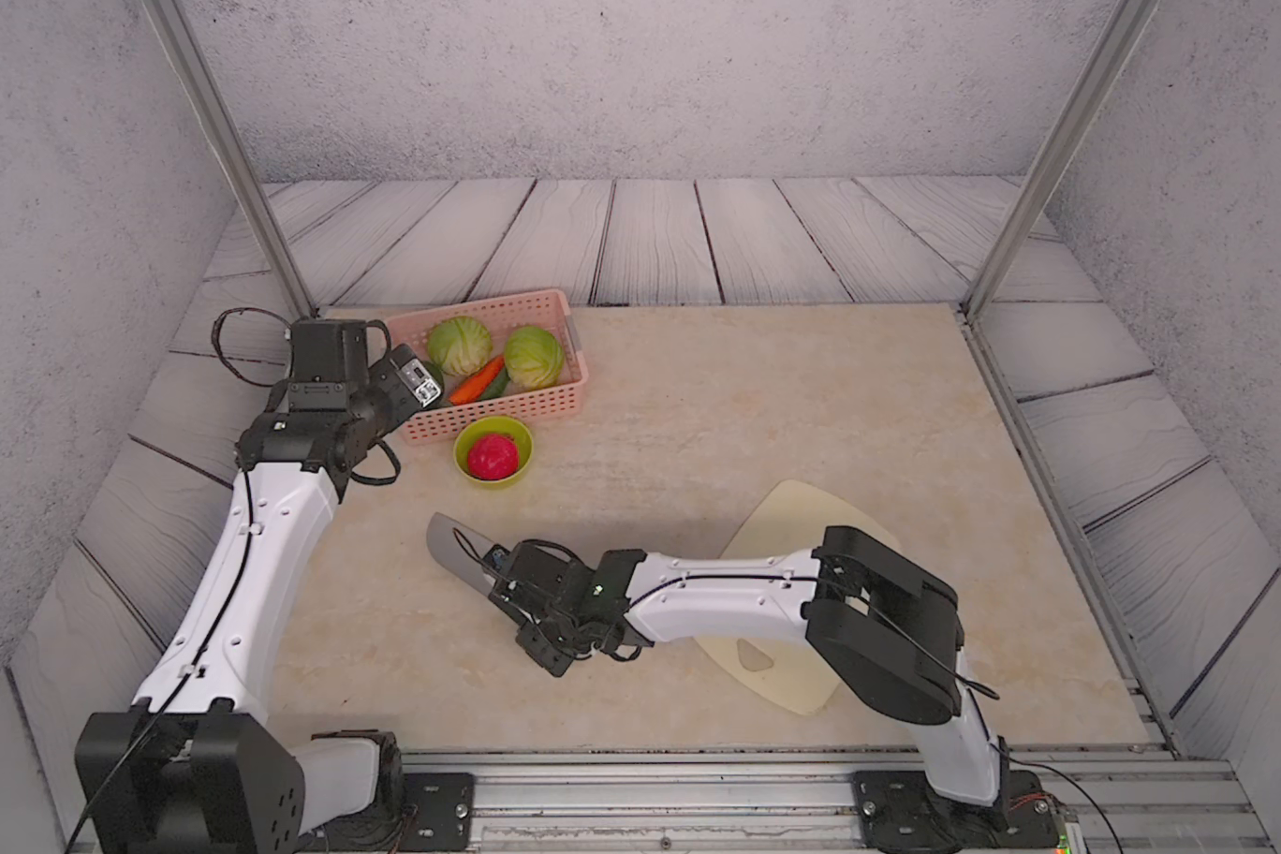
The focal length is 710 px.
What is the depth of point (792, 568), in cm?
53.1
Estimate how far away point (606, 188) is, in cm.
109.4
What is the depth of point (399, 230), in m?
1.148
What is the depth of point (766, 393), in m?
1.124
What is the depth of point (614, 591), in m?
0.628
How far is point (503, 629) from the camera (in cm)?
88.3
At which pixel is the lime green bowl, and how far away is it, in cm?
(469, 433), 100.9 cm
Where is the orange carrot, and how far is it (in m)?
(478, 379), 1.111 m
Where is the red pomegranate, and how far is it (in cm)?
(493, 456), 96.7 cm
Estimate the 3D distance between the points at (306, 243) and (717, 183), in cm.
67.5
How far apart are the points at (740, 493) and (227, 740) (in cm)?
73.6
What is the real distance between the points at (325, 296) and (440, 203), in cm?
31.0
